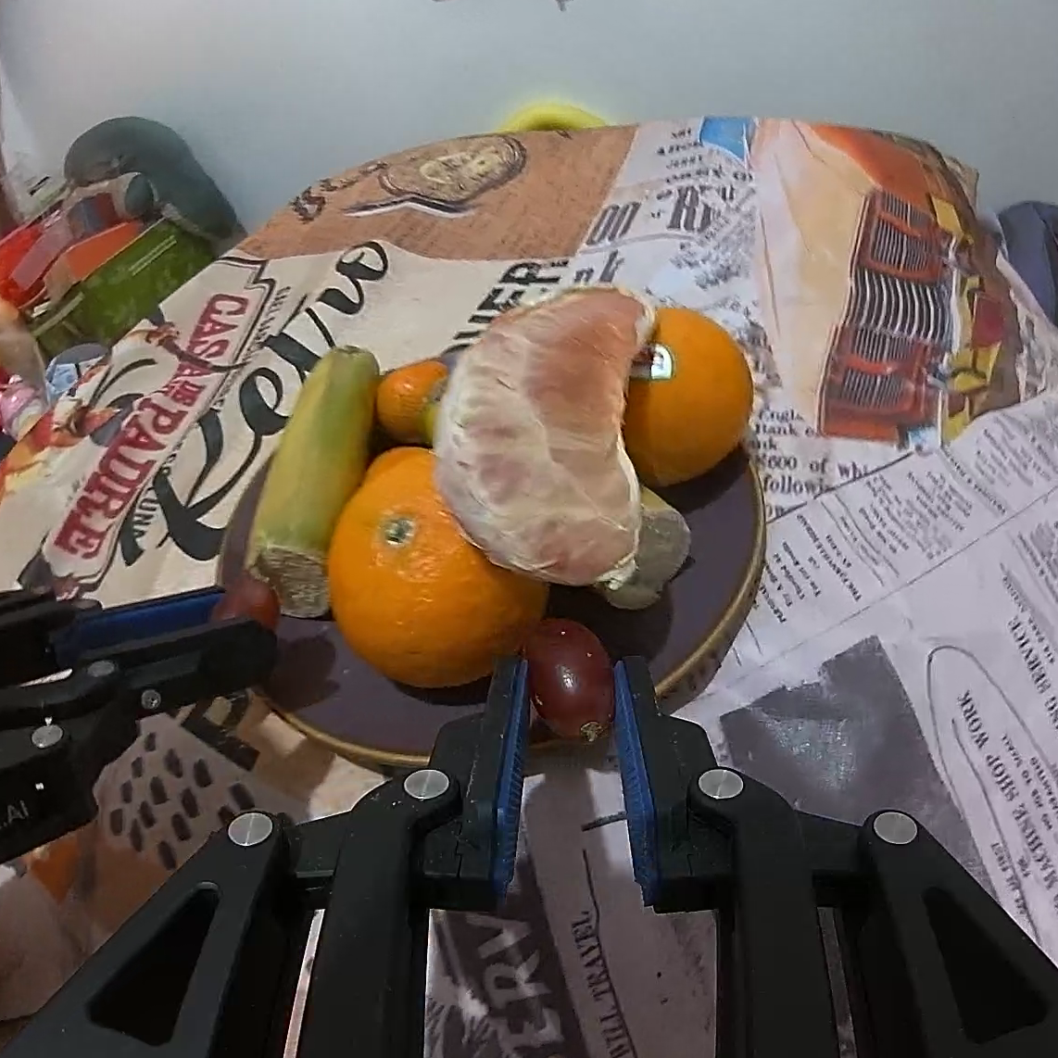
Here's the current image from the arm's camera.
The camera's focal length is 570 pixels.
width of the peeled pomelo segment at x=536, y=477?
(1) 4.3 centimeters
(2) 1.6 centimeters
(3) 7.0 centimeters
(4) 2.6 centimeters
1
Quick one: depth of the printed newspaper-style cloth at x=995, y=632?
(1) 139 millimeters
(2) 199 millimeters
1
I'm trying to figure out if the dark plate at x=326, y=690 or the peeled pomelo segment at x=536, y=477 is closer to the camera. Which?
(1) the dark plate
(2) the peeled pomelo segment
2
